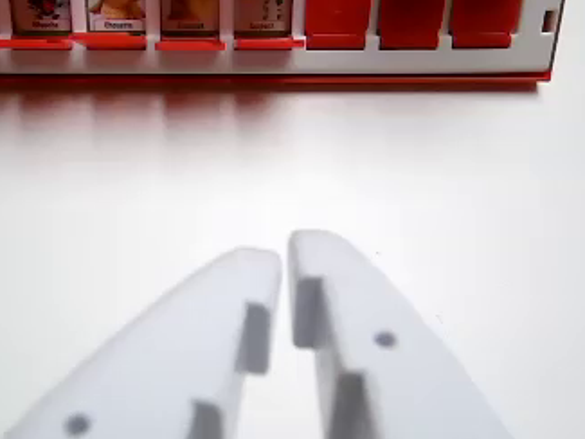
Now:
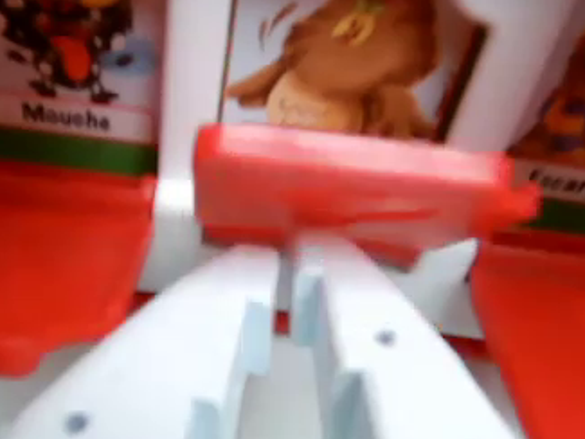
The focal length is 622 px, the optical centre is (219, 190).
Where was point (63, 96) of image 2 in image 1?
[44, 17]
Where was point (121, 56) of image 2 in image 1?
[59, 2]
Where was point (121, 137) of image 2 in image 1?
[61, 28]
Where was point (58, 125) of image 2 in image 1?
[43, 26]
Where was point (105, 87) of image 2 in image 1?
[56, 12]
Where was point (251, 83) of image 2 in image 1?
[95, 5]
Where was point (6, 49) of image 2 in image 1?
[28, 4]
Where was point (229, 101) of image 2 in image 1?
[90, 12]
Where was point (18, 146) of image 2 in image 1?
[32, 35]
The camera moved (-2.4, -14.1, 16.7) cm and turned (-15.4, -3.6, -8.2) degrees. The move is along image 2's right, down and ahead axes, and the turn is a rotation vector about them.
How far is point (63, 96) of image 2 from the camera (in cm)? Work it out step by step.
In image 1: (44, 17)
Lens distortion: small
Corrected for the turn = (44, 17) rotated by (15.4, 3.6, 8.2) degrees = (108, -202)
Shift in y = -202 - 96 = -298 px
Pixels from centre = -202 - 190 = -392 px
Depth = (focal length * move down - pixels from centre * move ahead) / shift = (622 * (-14.1) - (-392) * 16.7) / (-298) = (-8770.2 - (-6546.4)) / (-298) = -2223.8 / (-298) = 7.5 cm
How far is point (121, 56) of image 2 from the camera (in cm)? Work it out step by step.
In image 1: (59, 2)
Lens distortion: small
Corrected for the turn = (59, 2) rotated by (15.4, 3.6, 8.2) degrees = (126, -219)
Shift in y = -219 - 56 = -275 px
Pixels from centre = -219 - 190 = -409 px
Depth = (focal length * move down - pixels from centre * move ahead) / shift = (622 * (-14.1) - (-409) * 16.7) / (-275) = (-8770.2 - (-6830.3)) / (-275) = -1939.9 / (-275) = 7.1 cm
